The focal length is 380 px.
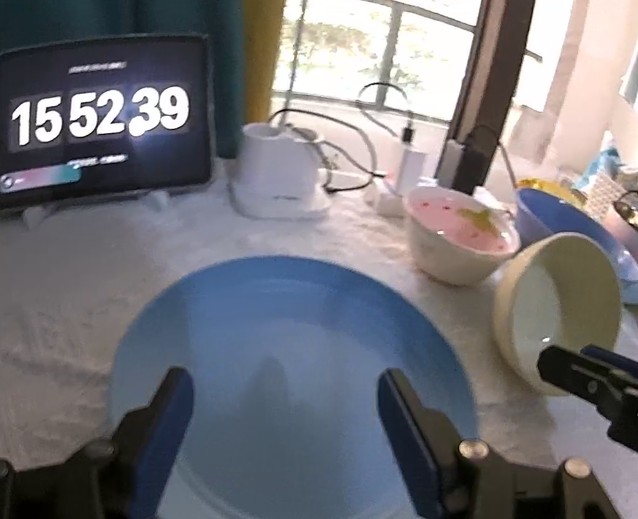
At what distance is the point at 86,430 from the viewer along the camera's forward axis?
0.526 feet

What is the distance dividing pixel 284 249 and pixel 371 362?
13.9cm

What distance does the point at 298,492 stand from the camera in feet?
0.531

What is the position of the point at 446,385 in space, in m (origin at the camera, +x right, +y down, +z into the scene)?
(0.077, 0.073, 0.205)

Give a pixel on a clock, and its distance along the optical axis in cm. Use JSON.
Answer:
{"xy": [102, 126], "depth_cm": 31.1}

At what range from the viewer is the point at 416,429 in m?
0.083

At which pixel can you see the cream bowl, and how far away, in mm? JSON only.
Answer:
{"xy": [559, 316], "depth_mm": 281}

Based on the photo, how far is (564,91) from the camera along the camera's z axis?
1.763 metres

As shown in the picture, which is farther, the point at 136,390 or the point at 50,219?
the point at 50,219

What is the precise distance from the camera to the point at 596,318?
247 mm

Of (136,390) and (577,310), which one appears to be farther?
(577,310)

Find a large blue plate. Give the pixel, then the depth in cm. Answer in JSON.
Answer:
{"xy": [284, 353], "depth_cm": 22.8}

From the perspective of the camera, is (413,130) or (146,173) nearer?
(146,173)

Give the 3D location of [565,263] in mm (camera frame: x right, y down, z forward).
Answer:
(203, 0, 260)

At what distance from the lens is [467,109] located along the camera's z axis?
1.818 ft

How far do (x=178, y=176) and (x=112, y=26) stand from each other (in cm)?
20.2

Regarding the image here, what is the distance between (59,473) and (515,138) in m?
2.390

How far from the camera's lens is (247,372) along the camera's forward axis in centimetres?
21.3

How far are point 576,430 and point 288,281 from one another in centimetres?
25.3

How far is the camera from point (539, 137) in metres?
1.949
